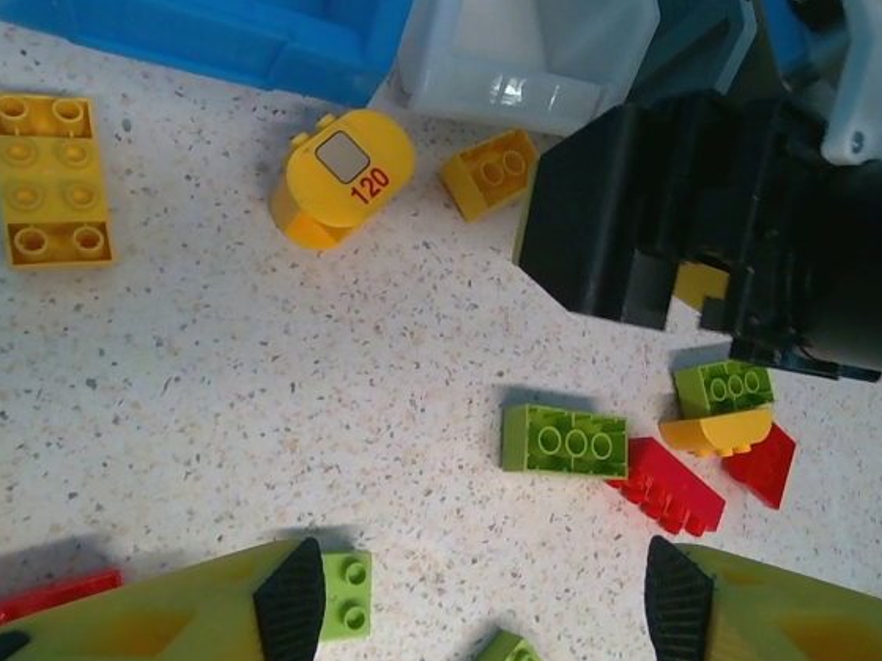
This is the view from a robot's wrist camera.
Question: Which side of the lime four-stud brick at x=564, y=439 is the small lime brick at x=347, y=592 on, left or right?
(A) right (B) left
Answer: (B) left

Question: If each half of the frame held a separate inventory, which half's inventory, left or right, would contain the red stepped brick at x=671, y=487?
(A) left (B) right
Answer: (B) right

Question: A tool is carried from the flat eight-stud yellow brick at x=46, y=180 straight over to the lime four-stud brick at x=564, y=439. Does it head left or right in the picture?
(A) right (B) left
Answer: (A) right

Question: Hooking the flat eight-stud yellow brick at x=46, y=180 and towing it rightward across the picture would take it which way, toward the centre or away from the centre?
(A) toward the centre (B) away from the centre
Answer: (A) toward the centre

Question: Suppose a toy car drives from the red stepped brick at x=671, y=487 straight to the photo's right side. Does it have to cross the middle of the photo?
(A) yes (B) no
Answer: (B) no

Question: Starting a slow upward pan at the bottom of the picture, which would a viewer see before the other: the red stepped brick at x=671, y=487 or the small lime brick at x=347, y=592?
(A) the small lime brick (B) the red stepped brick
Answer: (A) the small lime brick

